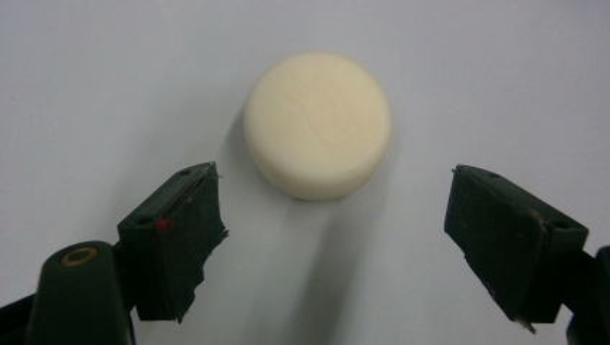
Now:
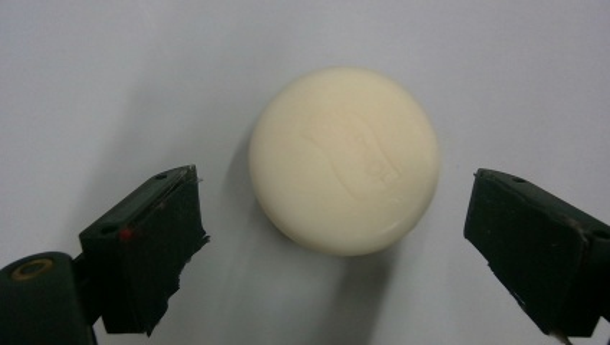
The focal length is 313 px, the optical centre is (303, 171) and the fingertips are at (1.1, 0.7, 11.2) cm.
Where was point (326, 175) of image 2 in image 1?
[303, 126]
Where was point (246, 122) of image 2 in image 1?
[242, 99]
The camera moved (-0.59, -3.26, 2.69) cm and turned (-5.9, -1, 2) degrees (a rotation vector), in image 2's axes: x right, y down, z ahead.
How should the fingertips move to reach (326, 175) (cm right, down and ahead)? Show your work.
In image 1: (303, 126)
Lens distortion: small
Without the rotation = (303, 126) rotated by (5.9, 1, -2) degrees = (306, 92)
Shift in y = 92 − 175 = -83 px
Pixels from centre = 92 − 171 = -79 px
Depth = (focal length × move down − pixels from centre × move ahead) / shift = (313 × (-3.26) − (-79) × 2.69) / (-83) = (-1020.38 − (-212.51)) / (-83) = -807.87 / (-83) = 9.7 cm
Right of the camera = (x − centre x) × depth / focal length = (326 − 303) × 9.7 / 313 = 0.7 cm
Down from the camera = (y − centre y) × depth / focal length = (175 − 171) × 9.7 / 313 = 0.1 cm
Offset = (right, down, depth) − fingertips = (0.7, 0.1, 9.7) − (1.1, 0.7, 11.2) = (-0.4, -0.6, -1.5) cm
If I closed now, would that point be between the fingertips? maybe
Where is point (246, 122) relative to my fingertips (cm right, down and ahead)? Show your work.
In image 1: (242, 99)
Lens distortion: small
Without the rotation = (242, 99) rotated by (5.9, 1, -2) degrees = (243, 67)
Shift in y = 67 − 122 = -55 px
Pixels from centre = 67 − 171 = -104 px
Depth = (focal length × move down − pixels from centre × move ahead) / shift = (313 × (-3.26) − (-104) × 2.69) / (-55) = (-1020.38 − (-279.76)) / (-55) = -740.62 / (-55) = 13.5 cm
Right of the camera = (x − centre x) × depth / focal length = (246 − 303) × 13.5 / 313 = -2.5 cm
Down from the camera = (y − centre y) × depth / focal length = (122 − 171) × 13.5 / 313 = -2.1 cm
Offset = (right, down, depth) − fingertips = (-2.5, -2.1, 13.5) − (1.1, 0.7, 11.2) = (-3.6, -2.8, 2.3) cm
If I closed now, would that point be between the fingertips? no
